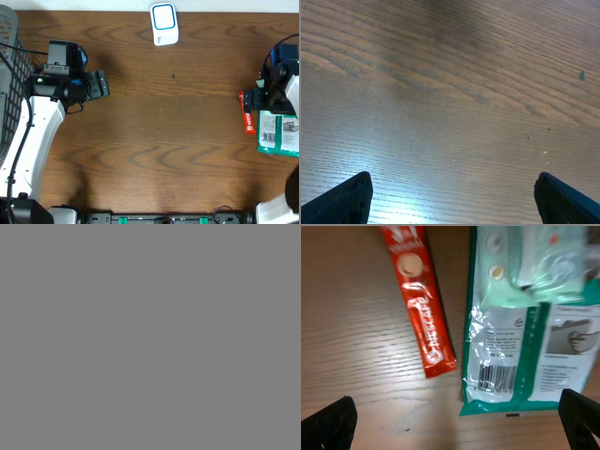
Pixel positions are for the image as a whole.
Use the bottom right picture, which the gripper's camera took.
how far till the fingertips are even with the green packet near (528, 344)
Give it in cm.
The green packet near (528, 344): 9.9 centimetres.
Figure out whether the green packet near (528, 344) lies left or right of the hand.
Right.
